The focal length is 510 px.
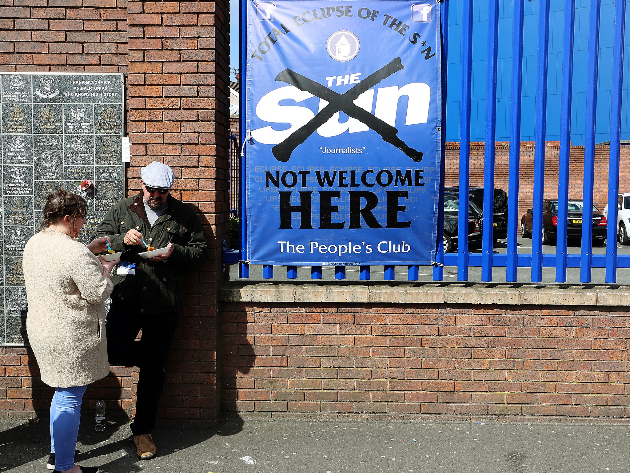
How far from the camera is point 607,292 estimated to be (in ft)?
12.7

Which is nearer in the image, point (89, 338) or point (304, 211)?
point (89, 338)

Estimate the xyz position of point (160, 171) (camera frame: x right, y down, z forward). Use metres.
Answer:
(-1.03, -0.43, 3.39)

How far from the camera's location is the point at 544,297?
383 centimetres

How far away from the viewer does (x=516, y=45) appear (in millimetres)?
3855

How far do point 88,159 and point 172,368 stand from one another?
1750mm

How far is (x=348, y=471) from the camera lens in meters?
3.20

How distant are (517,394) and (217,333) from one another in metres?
2.35

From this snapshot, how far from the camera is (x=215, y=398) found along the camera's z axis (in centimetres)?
386

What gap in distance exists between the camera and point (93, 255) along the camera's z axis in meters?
2.99

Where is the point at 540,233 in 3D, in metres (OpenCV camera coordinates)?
(1.76, -0.02, 3.97)

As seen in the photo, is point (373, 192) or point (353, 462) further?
point (373, 192)

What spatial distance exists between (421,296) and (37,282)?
258 centimetres

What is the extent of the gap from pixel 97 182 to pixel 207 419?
6.63ft

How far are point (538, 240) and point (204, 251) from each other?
2.56 meters

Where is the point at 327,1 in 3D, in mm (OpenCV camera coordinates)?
(95, -1792, 3887)

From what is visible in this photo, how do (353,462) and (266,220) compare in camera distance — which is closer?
(353,462)

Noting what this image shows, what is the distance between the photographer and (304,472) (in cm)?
318

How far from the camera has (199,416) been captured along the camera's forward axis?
3863 millimetres

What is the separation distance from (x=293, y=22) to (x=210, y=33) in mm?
636

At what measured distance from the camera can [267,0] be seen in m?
3.89
